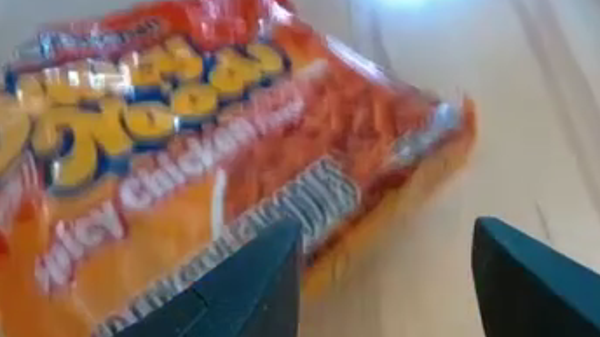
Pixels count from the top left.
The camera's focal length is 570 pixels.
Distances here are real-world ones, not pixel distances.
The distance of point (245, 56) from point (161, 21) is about 3.6 cm.
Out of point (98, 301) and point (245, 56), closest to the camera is point (98, 301).
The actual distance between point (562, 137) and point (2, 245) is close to 21.5 cm.
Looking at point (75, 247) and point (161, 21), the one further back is point (161, 21).
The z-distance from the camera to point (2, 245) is 16.4 cm.
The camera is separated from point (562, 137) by 23.9 cm.
